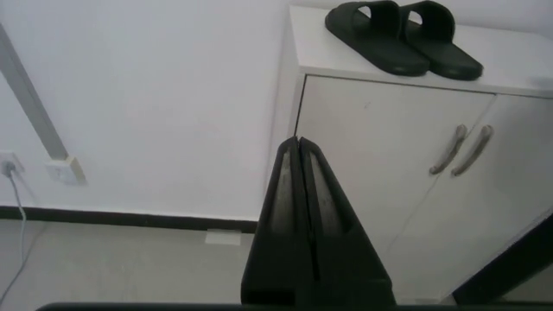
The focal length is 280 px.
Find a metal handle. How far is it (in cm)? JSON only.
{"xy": [438, 168], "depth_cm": 38.6}
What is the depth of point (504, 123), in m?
0.35
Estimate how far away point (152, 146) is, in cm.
67.3
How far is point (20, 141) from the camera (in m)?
0.66
